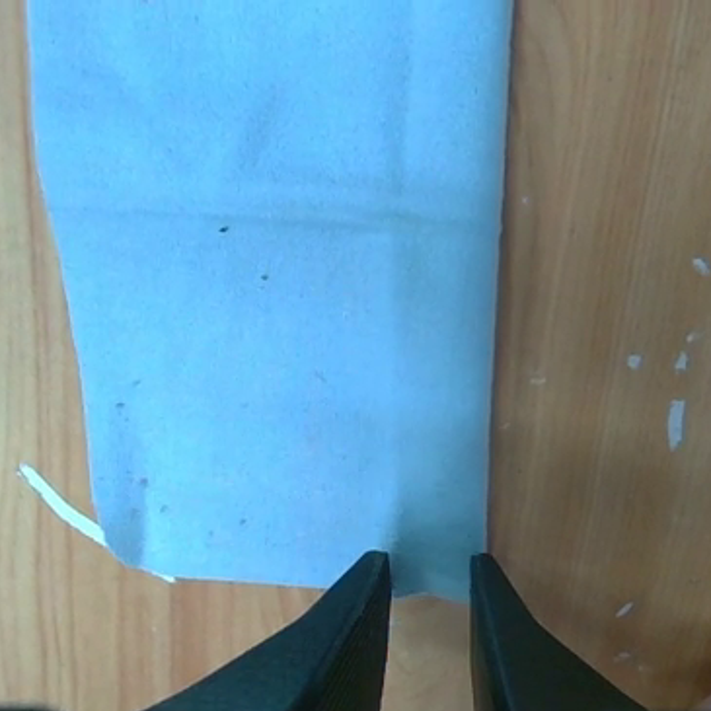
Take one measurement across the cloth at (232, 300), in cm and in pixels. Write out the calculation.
Actual size ≈ 7.0 cm
Endpoints: (67, 300), (497, 300)
Size in the image = 497 - 67 = 430 px
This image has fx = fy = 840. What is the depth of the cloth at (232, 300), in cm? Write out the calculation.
Depth = focal length × actual size / size in the image = 840 × 7.0 / 430 = 13.7 cm
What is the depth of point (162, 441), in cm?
14.6
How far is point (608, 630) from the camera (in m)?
0.16
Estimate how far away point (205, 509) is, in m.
0.15
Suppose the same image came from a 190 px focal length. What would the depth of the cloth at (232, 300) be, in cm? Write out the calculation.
Depth = focal length × actual size / size in the image = 190 × 7.0 / 430 = 3.1 cm
